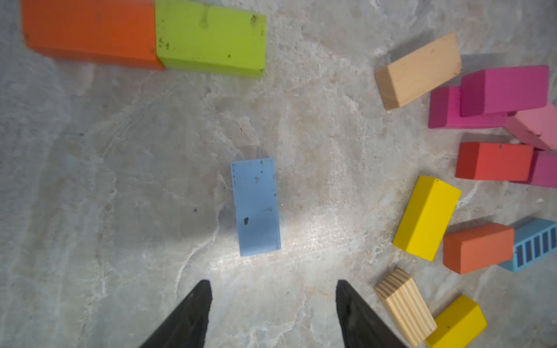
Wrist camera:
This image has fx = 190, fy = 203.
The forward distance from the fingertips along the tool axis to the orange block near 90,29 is 6.1 cm.
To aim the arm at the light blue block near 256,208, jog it 1.2 cm left and 1.3 cm up.
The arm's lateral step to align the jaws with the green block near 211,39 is 3.6 cm left.
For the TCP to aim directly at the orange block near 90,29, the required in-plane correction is 9.6 cm left and 10.7 cm up.
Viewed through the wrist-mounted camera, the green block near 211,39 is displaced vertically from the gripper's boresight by 10.4 cm up.
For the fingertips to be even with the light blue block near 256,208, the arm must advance 4.3 cm.
